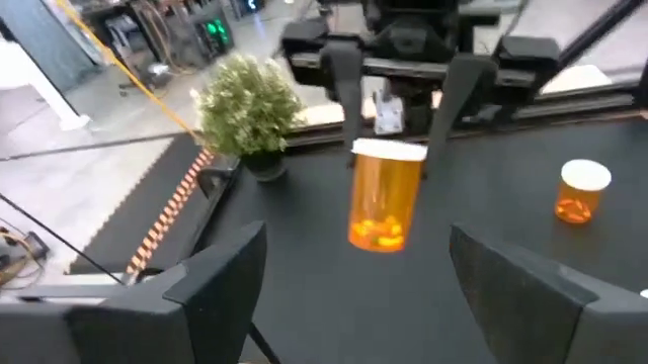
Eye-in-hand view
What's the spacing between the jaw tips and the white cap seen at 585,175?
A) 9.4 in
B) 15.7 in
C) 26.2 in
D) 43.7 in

B)

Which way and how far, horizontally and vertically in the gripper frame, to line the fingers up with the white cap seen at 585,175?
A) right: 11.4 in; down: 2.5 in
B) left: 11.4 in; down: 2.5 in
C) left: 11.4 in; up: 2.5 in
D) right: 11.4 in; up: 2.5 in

A)

